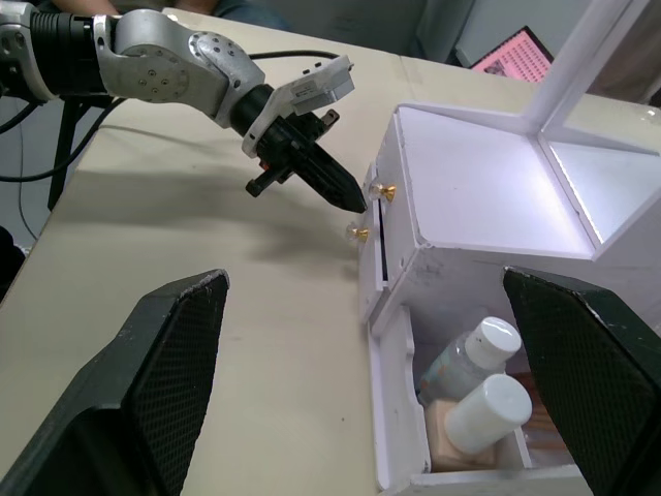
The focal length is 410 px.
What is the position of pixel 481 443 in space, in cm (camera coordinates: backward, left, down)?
(-19.4, -7.2, 9.6)

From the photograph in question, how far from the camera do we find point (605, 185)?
31.3 cm

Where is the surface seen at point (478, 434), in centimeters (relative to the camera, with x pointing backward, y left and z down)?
(-19.3, -7.0, 9.1)

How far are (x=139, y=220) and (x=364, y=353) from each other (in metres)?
0.222

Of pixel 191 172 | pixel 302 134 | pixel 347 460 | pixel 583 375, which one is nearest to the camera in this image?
pixel 583 375

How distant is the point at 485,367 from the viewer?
0.212 m

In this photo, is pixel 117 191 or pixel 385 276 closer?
pixel 385 276

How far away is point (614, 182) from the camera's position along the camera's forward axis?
0.318 metres

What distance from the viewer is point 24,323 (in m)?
0.275

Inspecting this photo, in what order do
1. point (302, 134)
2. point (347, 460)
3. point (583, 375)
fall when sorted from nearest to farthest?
point (583, 375)
point (347, 460)
point (302, 134)

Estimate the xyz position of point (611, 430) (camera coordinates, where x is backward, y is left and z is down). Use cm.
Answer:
(-6.6, -4.6, 3.0)

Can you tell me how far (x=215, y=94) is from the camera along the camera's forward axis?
33.2 centimetres

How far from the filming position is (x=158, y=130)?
0.432 meters

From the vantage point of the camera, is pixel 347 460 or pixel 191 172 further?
pixel 191 172

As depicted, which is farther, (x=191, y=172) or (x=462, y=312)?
(x=191, y=172)

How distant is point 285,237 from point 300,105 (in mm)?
118

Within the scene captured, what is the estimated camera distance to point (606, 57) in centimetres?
30.6

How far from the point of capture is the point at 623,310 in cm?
7.2

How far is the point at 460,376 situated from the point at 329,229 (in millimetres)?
201

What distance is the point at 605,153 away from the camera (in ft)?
1.181

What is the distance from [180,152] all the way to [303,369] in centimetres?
26.0

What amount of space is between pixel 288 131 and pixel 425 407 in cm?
22.4
